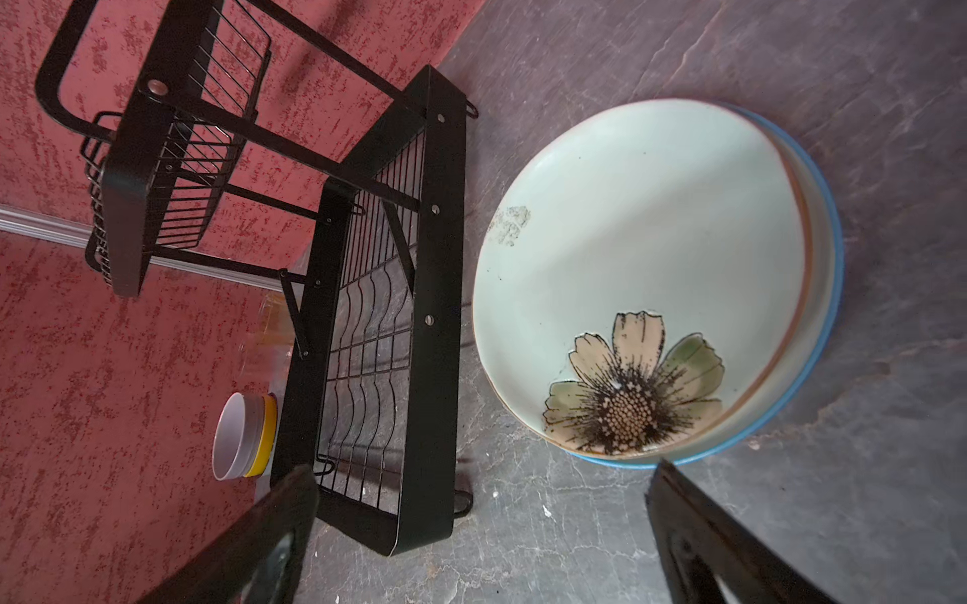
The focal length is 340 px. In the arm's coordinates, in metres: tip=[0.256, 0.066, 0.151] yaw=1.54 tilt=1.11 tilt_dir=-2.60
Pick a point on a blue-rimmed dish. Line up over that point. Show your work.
Blue-rimmed dish: at (836, 272)
Going straight down, the gripper lands at: (640, 466)
Error right in the image ≈ 0.087 m
Error up in the image ≈ 0.068 m
Image right, in the arm's axes = (cos(yaw), sin(yaw)) = (cos(1.54), sin(1.54)) = (0.031, 1.000)
Image up, in the arm's axes = (-sin(yaw), cos(yaw)) = (-1.000, 0.031)
Move = error right × image right + error up × image up = 0.087 × (0.031, 1.000) + 0.068 × (-1.000, 0.031) = (-0.065, 0.089) m
Goal = tip + move = (0.256, 0.066) + (-0.065, 0.089) = (0.191, 0.155) m
Length of the move = √((-0.065)² + 0.089²) = 0.110 m
Already lined up (within 0.02 m)? 0.110 ≥ 0.02, so no
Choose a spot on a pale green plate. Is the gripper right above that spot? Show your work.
Pale green plate: at (653, 235)
Going straight down, the gripper lands at: (640, 466)
Error right in the image ≈ 0.022 m
Error up in the image ≈ 0.118 m
Image right, in the arm's axes = (cos(yaw), sin(yaw)) = (cos(1.54), sin(1.54)) = (0.031, 1.000)
Image up, in the arm's axes = (-sin(yaw), cos(yaw)) = (-1.000, 0.031)
Move = error right × image right + error up × image up = 0.022 × (0.031, 1.000) + 0.118 × (-1.000, 0.031) = (-0.117, 0.026) m
Goal = tip + move = (0.256, 0.066) + (-0.117, 0.026) = (0.139, 0.092) m
Length of the move = √((-0.117)² + 0.026²) = 0.120 m
Lined up (within 0.02 m)? 0.120 ≥ 0.02, so no
